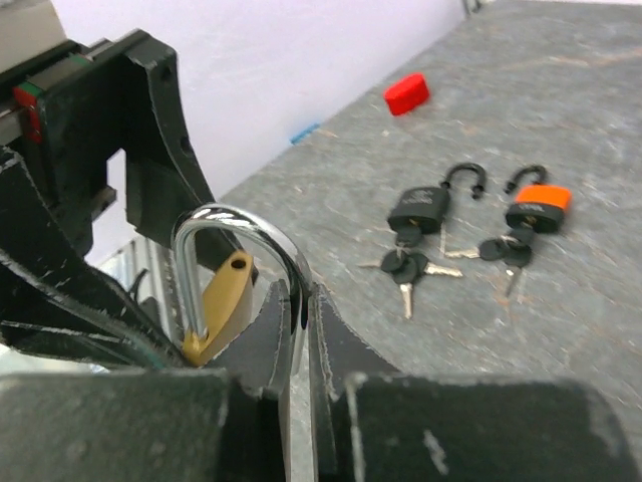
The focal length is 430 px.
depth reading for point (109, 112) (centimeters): 17.1
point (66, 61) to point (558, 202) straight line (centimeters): 38.0
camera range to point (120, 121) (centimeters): 18.0
